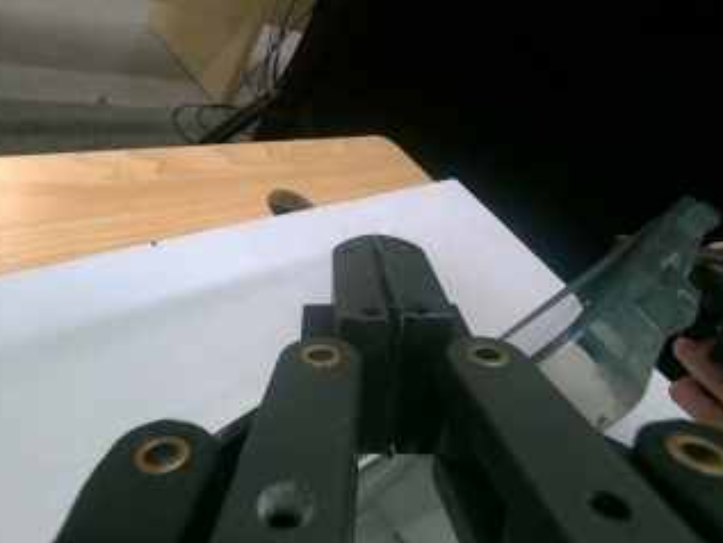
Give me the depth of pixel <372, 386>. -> about 8.4 centimetres
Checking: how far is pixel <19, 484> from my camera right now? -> about 15.9 centimetres
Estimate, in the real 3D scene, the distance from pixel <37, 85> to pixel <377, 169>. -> about 134.5 centimetres
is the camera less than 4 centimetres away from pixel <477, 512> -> no
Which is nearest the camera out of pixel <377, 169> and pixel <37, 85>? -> pixel <377, 169>
